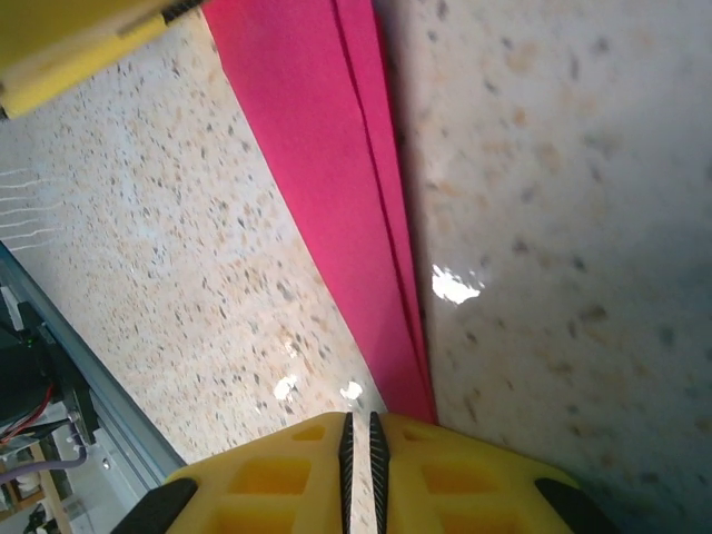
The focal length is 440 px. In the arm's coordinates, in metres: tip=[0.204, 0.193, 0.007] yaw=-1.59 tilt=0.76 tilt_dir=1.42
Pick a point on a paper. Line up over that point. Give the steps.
Paper: at (323, 167)
Spot straight below the gripper: (376, 423)
Offset right in the image ≈ -0.012 m
Offset up in the image ≈ 0.055 m
Image right, in the arm's axes = (cos(yaw), sin(yaw)) = (cos(-1.59), sin(-1.59)) = (-0.019, -1.000)
Image up, in the arm's axes = (-sin(yaw), cos(yaw)) = (1.000, -0.019)
Move = offset right × image right + offset up × image up = -0.012 × (-0.019, -1.000) + 0.055 × (1.000, -0.019) = (0.055, 0.011) m
Goal = tip + move = (0.204, 0.193) + (0.055, 0.011) = (0.259, 0.204) m
Distance to move = √(0.055² + 0.011²) = 0.056 m
Already lined up (within 0.02 m)? 0.056 ≥ 0.02, so no
